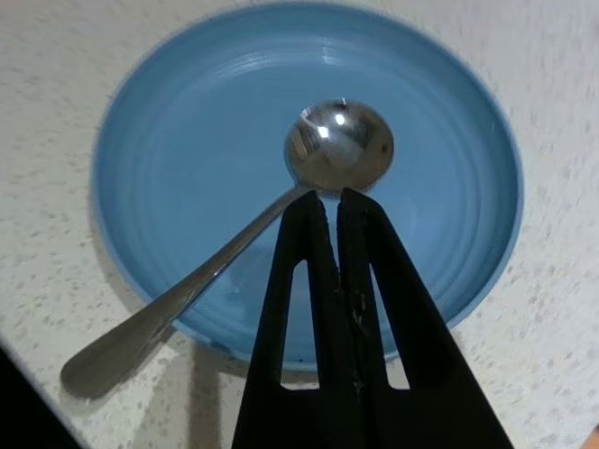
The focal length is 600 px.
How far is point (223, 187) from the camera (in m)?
0.285
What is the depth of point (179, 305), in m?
0.239
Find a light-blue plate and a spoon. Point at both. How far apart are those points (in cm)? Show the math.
Light-blue plate: at (212, 98), depth ≈ 30.4 cm
Spoon: at (340, 146), depth ≈ 28.8 cm
Gap in the image plane ≈ 6.9 cm
Depth gap = 30.4 - 28.8 = 1.6 cm
Distance = √(gap in the image plane² + depth gap²) = √(6.9² + 1.6²) = 7.1 cm
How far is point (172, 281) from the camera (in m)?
0.258
